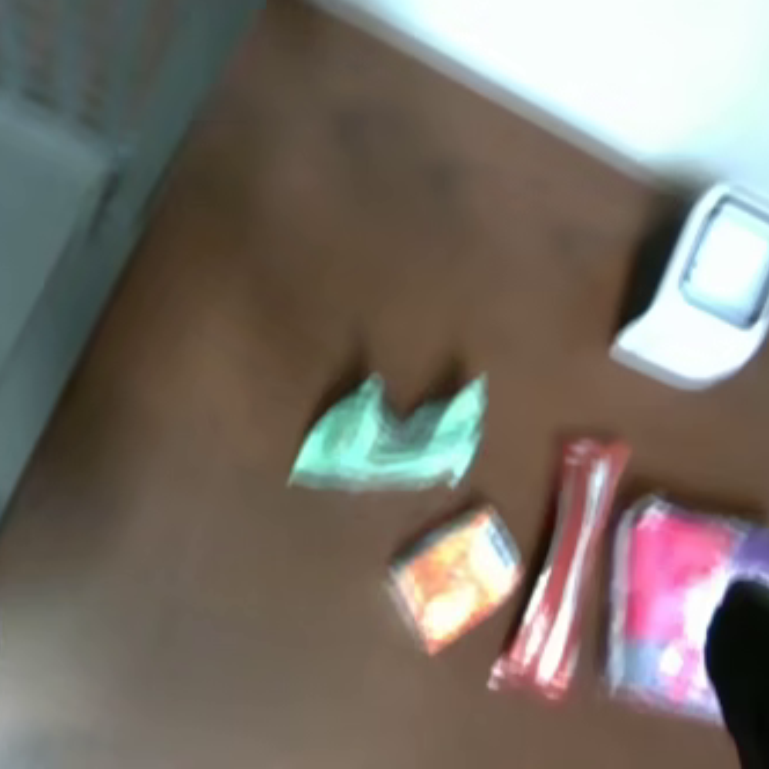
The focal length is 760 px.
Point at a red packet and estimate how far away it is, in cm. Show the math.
Pixel: (533, 665)
Edge pixels: (527, 688), (606, 446)
Apparent size = sqrt((606 - 527)**2 + (688 - 446)**2) = 255 px
Physical size ~ 17.4 cm
Depth = focal length * physical size / apparent size = 760 * 17.4 / 255 = 51.9 cm
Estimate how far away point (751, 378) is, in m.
0.62
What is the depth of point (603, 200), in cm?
61.6
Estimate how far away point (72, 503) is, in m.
0.46
